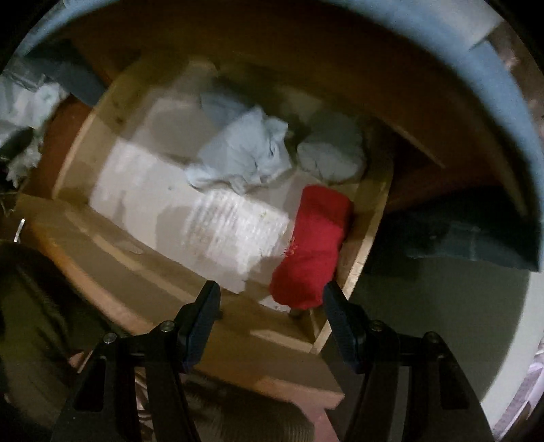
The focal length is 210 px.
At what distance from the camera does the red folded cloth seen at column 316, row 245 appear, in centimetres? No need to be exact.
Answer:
About 19 cm from the camera.
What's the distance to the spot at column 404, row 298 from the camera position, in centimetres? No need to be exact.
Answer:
Roughly 23 cm.
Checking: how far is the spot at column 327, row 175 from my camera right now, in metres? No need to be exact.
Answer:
The spot at column 327, row 175 sits about 0.22 m away.
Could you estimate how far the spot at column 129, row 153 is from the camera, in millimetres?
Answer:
About 229 mm from the camera.
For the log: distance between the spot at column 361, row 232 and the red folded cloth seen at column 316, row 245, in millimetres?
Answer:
That's roughly 48 mm.
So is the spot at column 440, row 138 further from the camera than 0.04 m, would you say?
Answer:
Yes
